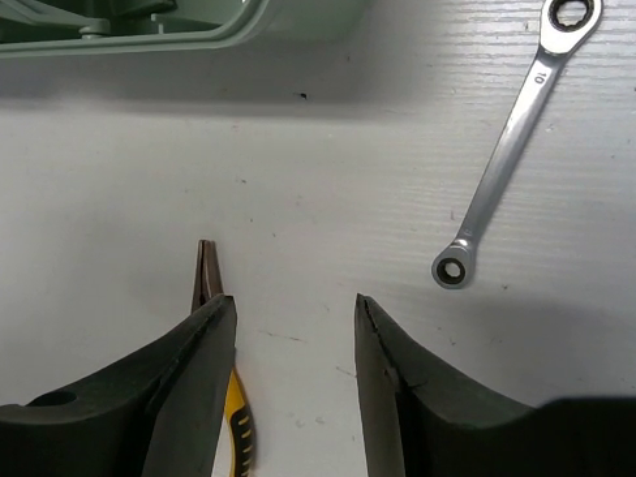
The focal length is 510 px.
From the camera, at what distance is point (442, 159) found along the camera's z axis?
0.24 meters

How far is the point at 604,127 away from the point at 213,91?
20.0cm

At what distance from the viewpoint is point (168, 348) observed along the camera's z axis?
0.330 feet

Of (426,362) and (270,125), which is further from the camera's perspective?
(270,125)

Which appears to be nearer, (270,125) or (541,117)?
(541,117)

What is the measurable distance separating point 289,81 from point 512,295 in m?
0.15

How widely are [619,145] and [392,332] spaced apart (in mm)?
153

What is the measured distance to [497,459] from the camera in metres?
0.04

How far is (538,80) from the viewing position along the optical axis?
21.4 cm

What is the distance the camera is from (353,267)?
274 mm

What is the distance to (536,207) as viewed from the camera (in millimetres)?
226

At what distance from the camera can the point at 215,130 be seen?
0.30 meters

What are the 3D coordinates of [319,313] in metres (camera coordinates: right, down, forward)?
(0.001, 0.043, 0.290)

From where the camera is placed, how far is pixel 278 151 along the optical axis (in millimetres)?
281

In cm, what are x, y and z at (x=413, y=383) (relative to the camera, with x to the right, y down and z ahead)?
(1.6, 2.4, 8.4)

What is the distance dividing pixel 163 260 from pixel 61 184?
105mm

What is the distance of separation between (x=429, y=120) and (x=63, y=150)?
0.26 metres

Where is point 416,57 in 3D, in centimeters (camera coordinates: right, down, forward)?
(4.5, -8.3, 23.7)

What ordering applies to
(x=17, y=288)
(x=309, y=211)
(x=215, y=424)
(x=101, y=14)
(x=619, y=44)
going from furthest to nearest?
(x=17, y=288) > (x=101, y=14) > (x=309, y=211) > (x=619, y=44) > (x=215, y=424)

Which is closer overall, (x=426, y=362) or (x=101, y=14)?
(x=426, y=362)

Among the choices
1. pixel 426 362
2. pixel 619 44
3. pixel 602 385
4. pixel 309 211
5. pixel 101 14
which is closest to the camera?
pixel 426 362

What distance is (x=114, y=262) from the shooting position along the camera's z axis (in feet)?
1.19

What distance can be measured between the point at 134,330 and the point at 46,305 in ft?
0.33
